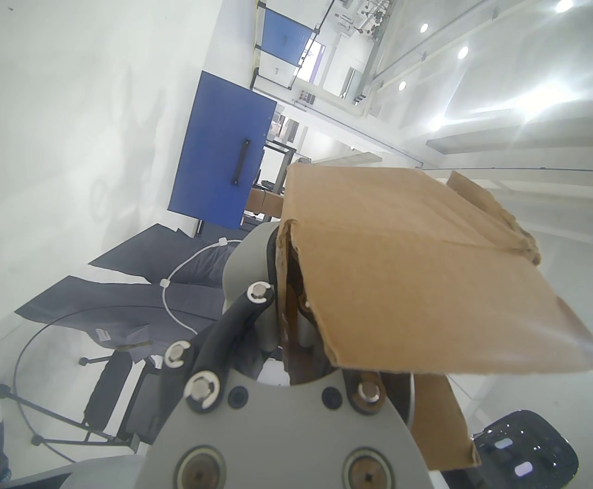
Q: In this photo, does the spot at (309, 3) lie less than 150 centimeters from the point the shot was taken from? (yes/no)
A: No.
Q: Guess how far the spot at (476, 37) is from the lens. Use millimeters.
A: 3664 millimeters.
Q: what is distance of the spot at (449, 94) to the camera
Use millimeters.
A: 4672 millimeters.
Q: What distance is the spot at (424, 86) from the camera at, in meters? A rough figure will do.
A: 5.14 meters.
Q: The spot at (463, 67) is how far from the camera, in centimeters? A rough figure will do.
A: 413 centimeters.
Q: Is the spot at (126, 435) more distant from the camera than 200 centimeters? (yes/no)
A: No.
